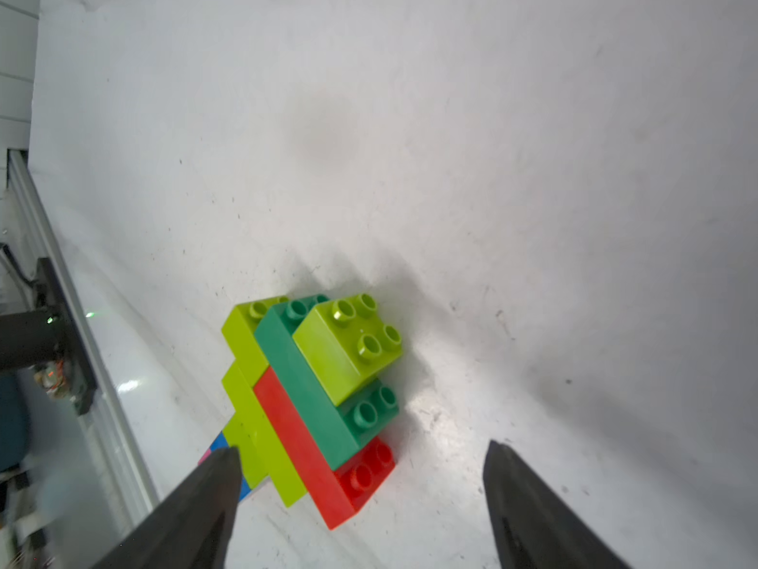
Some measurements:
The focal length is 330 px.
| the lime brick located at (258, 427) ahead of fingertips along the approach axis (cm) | 4.3 |
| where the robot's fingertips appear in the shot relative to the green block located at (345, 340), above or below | below |
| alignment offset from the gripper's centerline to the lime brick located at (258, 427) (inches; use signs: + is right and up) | (-1.9, -1.4) |
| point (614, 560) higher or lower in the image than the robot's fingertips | lower |
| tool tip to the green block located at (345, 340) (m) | 0.040 |
